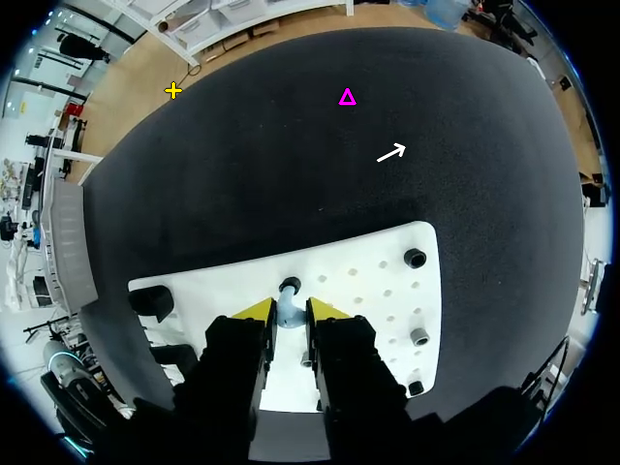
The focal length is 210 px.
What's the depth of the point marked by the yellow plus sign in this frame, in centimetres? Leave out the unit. 106.4
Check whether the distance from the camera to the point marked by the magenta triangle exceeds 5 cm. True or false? true
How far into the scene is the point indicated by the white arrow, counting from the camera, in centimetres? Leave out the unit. 11.6
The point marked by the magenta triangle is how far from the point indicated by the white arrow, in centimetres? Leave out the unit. 5.4
